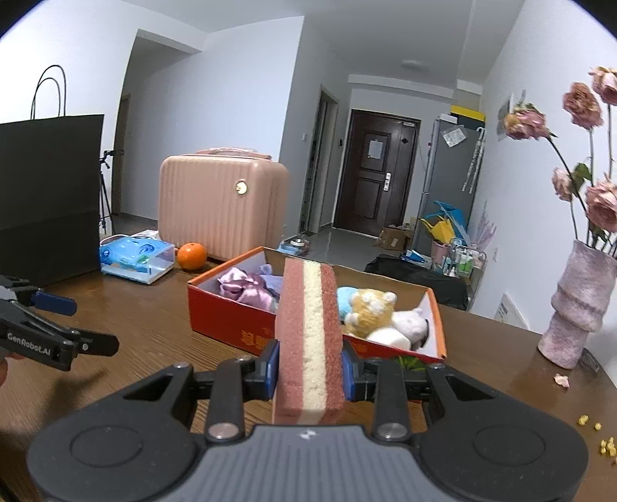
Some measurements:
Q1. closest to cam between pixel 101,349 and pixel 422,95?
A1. Pixel 101,349

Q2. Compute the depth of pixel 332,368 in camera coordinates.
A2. 11.6 centimeters

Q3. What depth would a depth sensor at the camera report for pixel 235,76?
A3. 250.2 centimeters

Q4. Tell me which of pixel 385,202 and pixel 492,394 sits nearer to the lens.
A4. Pixel 492,394

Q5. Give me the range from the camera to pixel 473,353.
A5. 41.8 centimeters

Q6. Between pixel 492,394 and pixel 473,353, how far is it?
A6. 42.8 centimeters

